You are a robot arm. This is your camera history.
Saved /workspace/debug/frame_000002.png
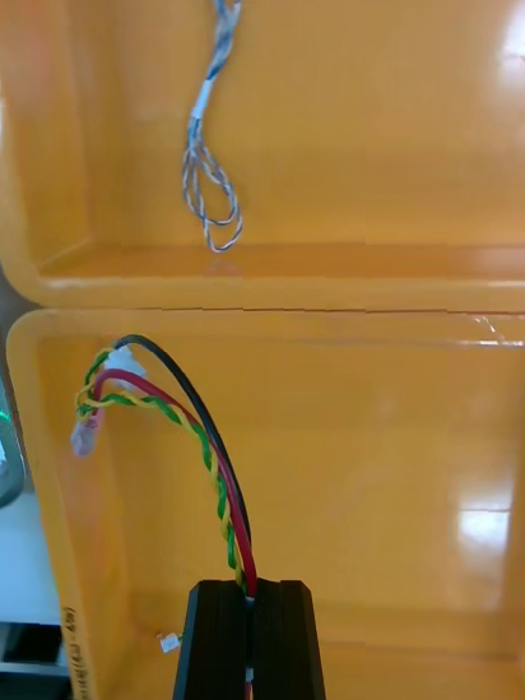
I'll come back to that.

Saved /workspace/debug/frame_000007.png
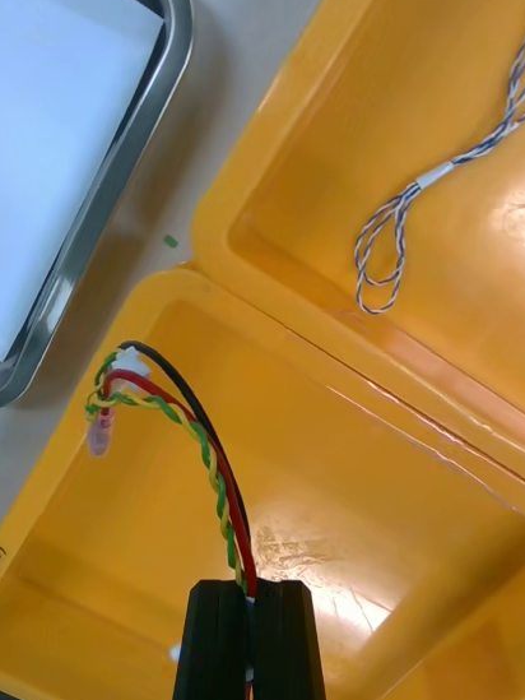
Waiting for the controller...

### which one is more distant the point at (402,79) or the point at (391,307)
It would be the point at (391,307).

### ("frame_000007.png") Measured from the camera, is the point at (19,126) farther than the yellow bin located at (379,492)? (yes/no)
no

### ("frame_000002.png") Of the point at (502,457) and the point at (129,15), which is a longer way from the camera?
Probably the point at (502,457).

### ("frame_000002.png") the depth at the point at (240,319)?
I'd say 23.9 centimeters.

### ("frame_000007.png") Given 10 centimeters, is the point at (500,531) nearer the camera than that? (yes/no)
no

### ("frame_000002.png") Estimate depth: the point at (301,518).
Roughly 35.5 centimeters.

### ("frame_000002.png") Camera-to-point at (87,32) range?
The camera is 25.8 centimeters from the point at (87,32).

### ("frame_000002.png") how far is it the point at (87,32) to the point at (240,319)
17.2 centimeters

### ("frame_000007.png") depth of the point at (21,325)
The point at (21,325) sits about 29.8 centimeters away.

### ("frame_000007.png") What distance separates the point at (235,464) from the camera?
Maybe 33.3 centimeters.

